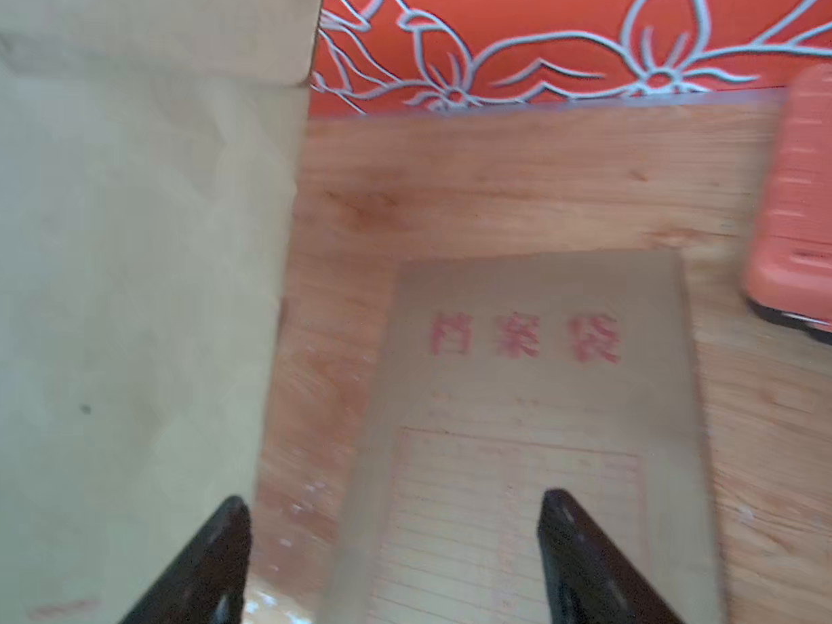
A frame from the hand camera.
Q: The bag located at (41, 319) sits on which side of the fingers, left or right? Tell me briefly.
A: Relative to my fingers, the bag located at (41, 319) is on my left.
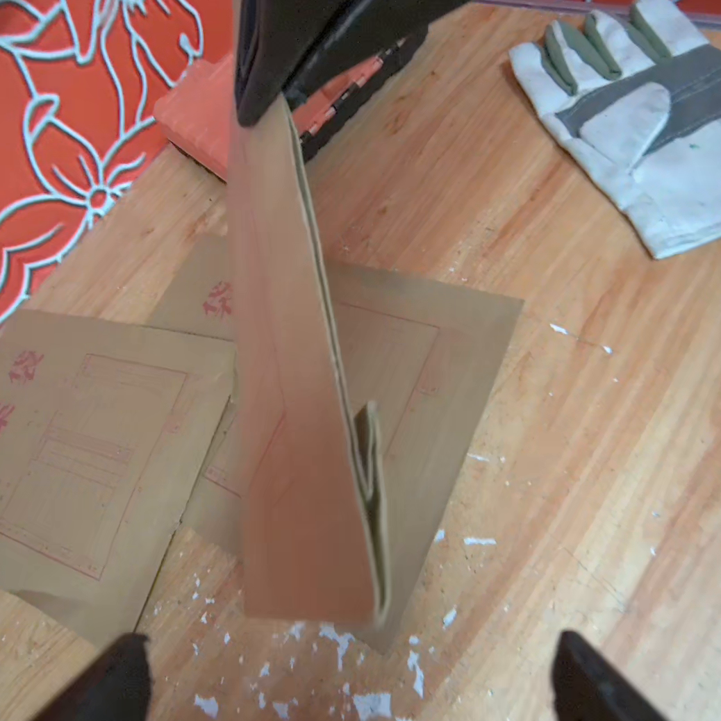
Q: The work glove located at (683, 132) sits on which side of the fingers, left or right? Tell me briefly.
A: Relative to my fingers, the work glove located at (683, 132) is on my right.
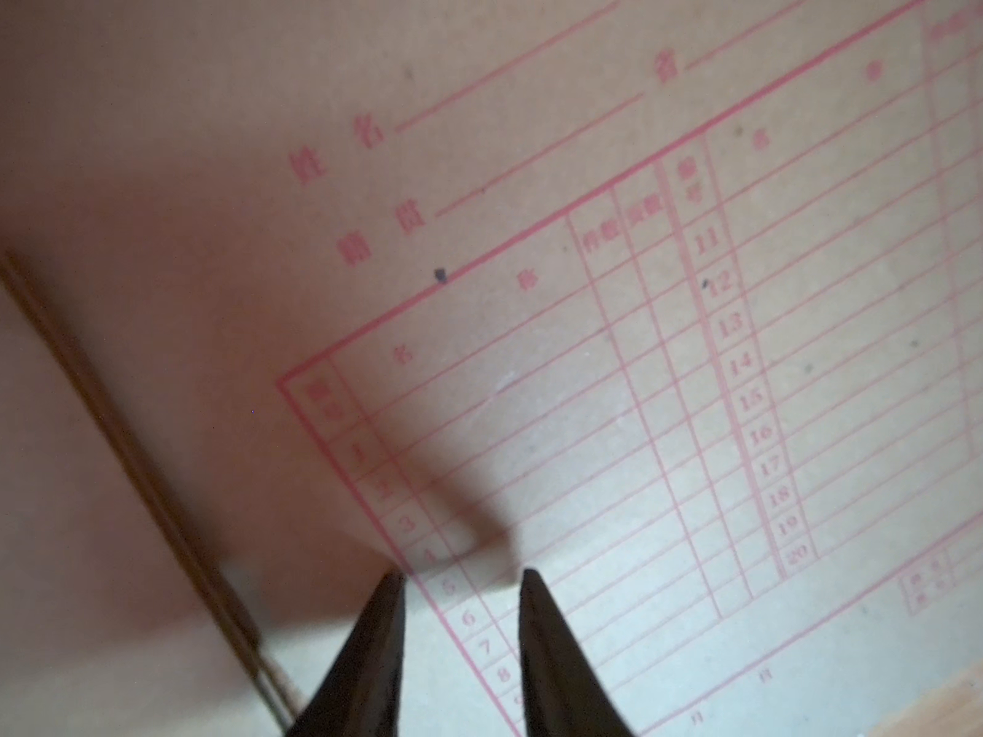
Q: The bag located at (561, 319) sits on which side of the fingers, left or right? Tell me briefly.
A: Relative to my fingers, the bag located at (561, 319) is on my right.
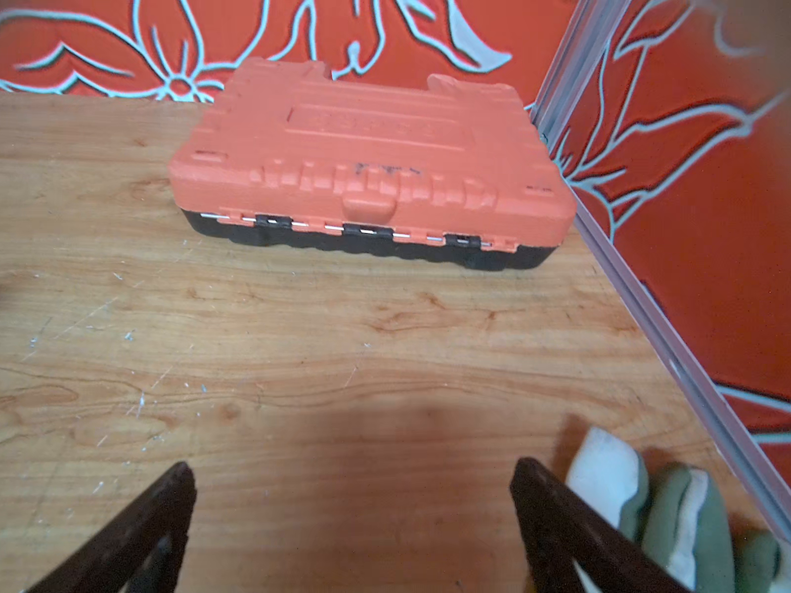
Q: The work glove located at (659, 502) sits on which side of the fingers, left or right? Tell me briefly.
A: Relative to my fingers, the work glove located at (659, 502) is on my right.
